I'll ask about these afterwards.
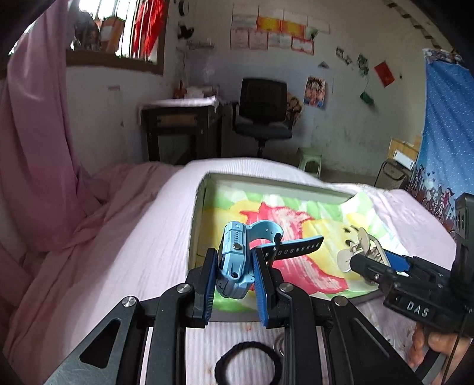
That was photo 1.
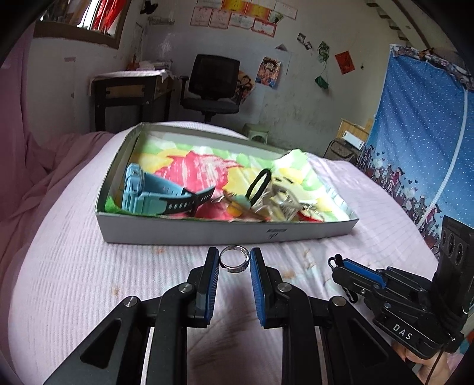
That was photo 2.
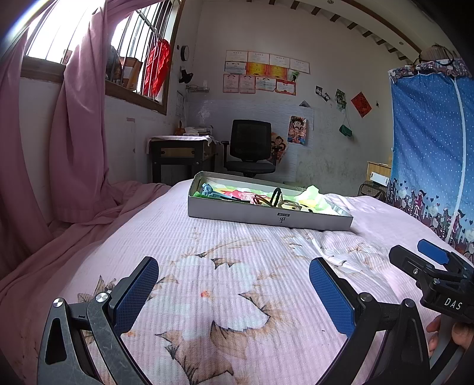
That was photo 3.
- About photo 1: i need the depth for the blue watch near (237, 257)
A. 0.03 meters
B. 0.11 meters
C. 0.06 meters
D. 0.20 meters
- B.
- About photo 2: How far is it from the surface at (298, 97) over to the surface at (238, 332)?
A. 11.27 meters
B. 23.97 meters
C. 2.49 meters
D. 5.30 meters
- C.
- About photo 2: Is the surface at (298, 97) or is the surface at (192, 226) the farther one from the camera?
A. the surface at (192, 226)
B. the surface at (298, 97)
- B.
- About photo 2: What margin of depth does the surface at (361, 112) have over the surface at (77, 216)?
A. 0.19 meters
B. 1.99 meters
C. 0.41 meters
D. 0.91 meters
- B.
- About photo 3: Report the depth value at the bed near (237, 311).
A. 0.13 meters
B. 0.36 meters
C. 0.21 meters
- A.
